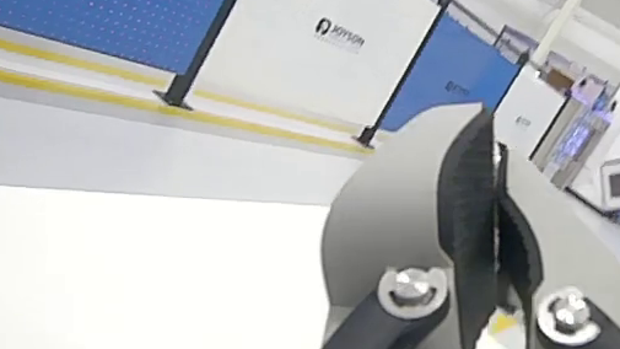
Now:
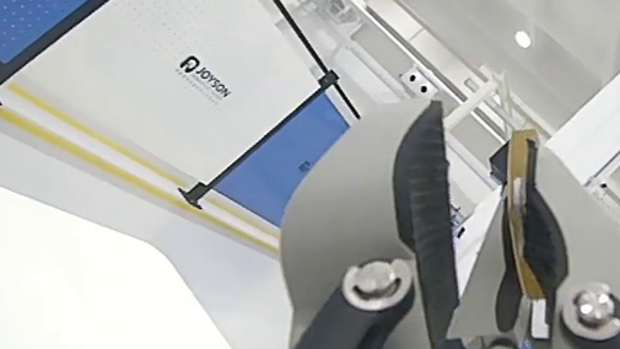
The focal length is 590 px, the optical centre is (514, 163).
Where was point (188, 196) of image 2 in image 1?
[361, 140]
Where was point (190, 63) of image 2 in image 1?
[324, 25]
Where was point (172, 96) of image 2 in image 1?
[320, 58]
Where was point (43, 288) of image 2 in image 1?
[267, 269]
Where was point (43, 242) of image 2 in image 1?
[257, 234]
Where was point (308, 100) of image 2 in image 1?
[434, 23]
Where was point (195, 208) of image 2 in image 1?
[371, 147]
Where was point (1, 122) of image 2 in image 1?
[200, 124]
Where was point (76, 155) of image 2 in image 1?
[264, 132]
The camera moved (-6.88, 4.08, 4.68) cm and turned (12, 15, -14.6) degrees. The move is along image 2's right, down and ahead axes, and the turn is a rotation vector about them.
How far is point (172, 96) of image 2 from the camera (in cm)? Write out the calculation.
Match in image 1: (320, 58)
Lens distortion: too large to triangulate
Depth ≈ 282.3 cm
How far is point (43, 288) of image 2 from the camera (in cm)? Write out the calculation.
Match in image 1: (267, 269)
Lens distortion: too large to triangulate
Depth ≈ 45.8 cm
